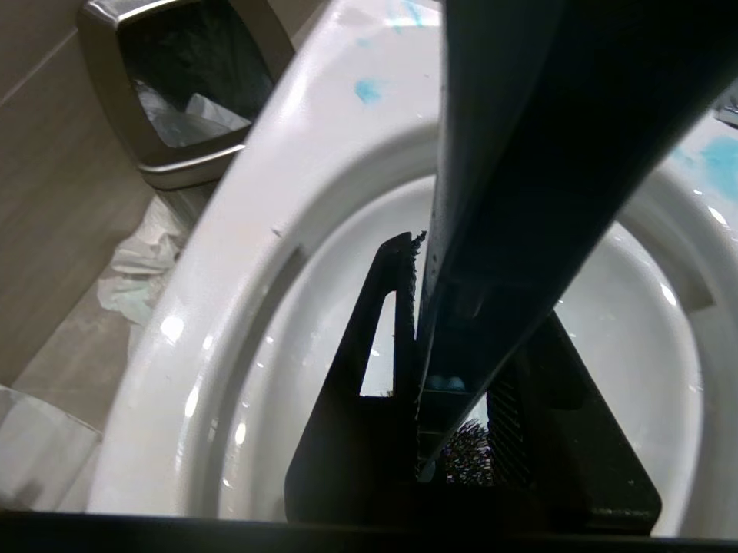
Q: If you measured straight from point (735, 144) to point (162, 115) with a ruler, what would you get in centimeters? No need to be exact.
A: 46
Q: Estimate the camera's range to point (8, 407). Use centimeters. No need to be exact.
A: 59
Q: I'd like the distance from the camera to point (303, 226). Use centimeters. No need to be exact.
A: 29
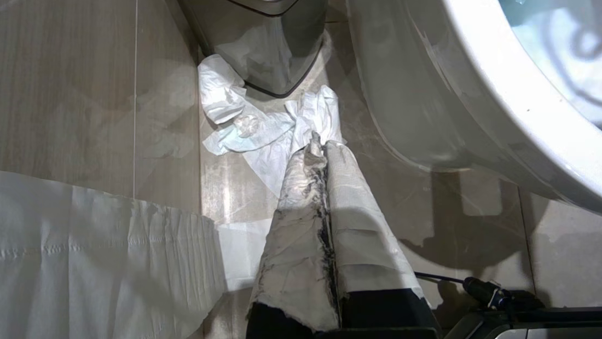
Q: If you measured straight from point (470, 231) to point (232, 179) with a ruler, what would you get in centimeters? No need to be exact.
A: 44
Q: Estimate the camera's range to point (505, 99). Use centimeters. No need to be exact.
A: 24
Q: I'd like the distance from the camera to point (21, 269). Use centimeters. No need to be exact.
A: 21
